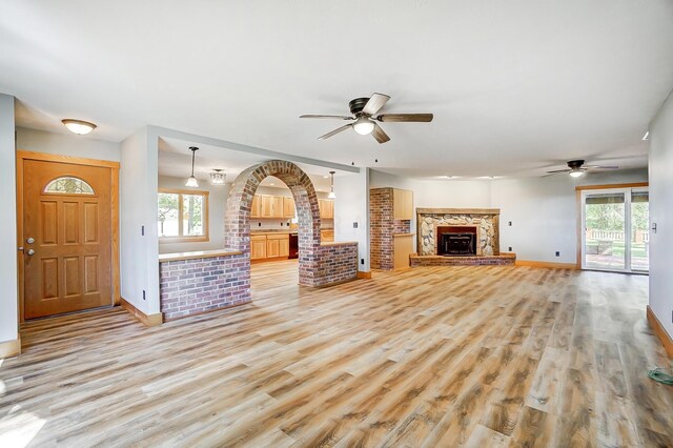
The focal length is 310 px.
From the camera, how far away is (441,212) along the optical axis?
9.09 meters

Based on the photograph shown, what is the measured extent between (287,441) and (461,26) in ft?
8.59

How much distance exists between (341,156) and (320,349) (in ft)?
11.4

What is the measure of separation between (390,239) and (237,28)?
6376 mm

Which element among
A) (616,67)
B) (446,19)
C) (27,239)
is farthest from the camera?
(27,239)

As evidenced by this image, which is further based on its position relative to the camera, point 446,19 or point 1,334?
point 1,334

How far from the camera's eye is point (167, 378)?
247 cm

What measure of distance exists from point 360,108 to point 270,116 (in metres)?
1.08

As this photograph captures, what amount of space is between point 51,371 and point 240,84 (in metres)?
2.89

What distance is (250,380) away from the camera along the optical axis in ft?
7.99

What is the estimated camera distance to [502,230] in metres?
8.98

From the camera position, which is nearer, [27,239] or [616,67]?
[616,67]

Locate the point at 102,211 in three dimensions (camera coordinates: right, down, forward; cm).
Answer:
(-336, -17, 442)

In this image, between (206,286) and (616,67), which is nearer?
(616,67)

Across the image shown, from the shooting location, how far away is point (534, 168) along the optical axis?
682cm

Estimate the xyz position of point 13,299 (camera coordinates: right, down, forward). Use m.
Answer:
(-3.05, 0.71, 2.90)

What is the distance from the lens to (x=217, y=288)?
173 inches

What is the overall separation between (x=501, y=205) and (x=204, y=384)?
29.4 feet

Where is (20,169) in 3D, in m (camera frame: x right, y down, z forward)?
(-3.86, -0.66, 3.76)

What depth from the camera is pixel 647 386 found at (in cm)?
232

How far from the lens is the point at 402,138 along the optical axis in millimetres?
4301

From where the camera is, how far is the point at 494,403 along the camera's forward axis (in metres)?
2.12

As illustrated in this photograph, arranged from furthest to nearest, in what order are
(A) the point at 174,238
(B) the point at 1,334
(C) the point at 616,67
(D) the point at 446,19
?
(A) the point at 174,238 > (B) the point at 1,334 > (C) the point at 616,67 > (D) the point at 446,19
